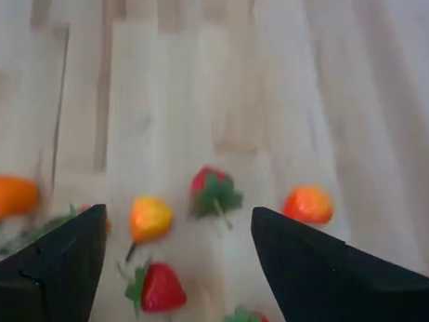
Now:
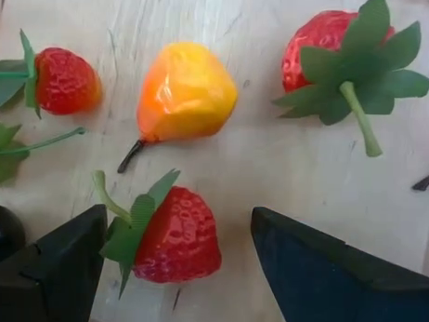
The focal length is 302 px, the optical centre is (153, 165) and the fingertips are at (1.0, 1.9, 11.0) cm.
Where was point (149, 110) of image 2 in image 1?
[134, 229]
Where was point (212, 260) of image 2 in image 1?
[181, 297]
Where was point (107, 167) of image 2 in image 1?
[119, 260]
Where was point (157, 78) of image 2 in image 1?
[135, 214]
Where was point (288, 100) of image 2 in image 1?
[194, 211]
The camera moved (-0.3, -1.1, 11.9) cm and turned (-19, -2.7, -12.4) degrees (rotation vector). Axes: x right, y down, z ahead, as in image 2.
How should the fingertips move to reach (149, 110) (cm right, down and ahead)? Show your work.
Same point in image 1: (134, 229)
Lens distortion: small
Without the rotation = (134, 229) rotated by (19, 2.7, 12.4) degrees = (146, 125)
Disparity in y = 125 - 110 = 15 px
Pixels from centre = 125 - 165 = -40 px
Depth = (focal length × move down - pixels from centre × move ahead) / disparity = (302 × (-1.1) - (-40) × 11.9) / 15 = (-332.2 - (-476)) / 15 = 143.8 / 15 = 9.6 cm
Right of the camera = (x - centre x) × depth / focal length = (149 - 153) × 9.6 / 302 = -0.1 cm
Down from the camera = (y - centre y) × depth / focal length = (110 - 165) × 9.6 / 302 = -1.7 cm
Offset = (right, down, depth) - fingertips = (-0.1, -1.7, 9.6) - (1.0, 1.9, 11.0) = (-1.1, -3.6, -1.4) cm
Between the fingers? no
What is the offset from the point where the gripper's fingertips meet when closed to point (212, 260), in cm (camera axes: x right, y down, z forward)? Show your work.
Same point in image 1: (181, 297)
Lens distortion: small
Without the rotation = (181, 297) rotated by (19, 2.7, 12.4) degrees = (176, 194)
Disparity in y = 194 - 260 = -66 px
Pixels from centre = 194 - 165 = 29 px
Depth = (focal length × move down - pixels from centre × move ahead) / disparity = (302 × (-1.1) - 29 × 11.9) / (-66) = (-332.2 - 345.1) / (-66) = -677.3 / (-66) = 10.3 cm
Right of the camera = (x - centre x) × depth / focal length = (212 - 153) × 10.3 / 302 = 2.0 cm
Down from the camera = (y - centre y) × depth / focal length = (260 - 165) × 10.3 / 302 = 3.2 cm
Offset = (right, down, depth) - fingertips = (2.0, 3.2, 10.3) - (1.0, 1.9, 11.0) = (1.0, 1.3, -0.7) cm
Between the fingers? maybe
